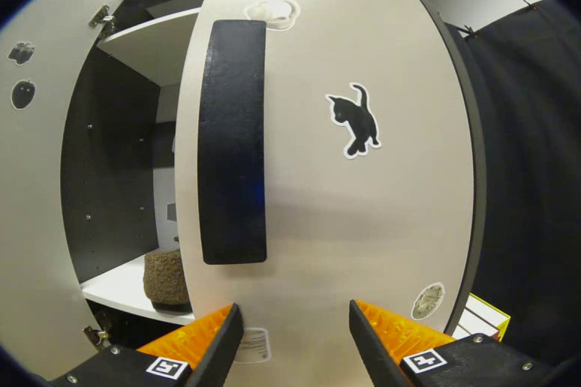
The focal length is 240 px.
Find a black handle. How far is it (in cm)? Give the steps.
Location: (232, 86)
Edge pixels: (198, 142), (263, 142)
Size in the image = 263 - 198 = 65 px
Real size ≈ 3.4 cm
Depth = focal length * real size / size in the image = 240 * 3.4 / 65 = 12.6 cm
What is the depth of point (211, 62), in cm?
11.2
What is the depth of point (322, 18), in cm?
13.8
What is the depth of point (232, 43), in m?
0.114
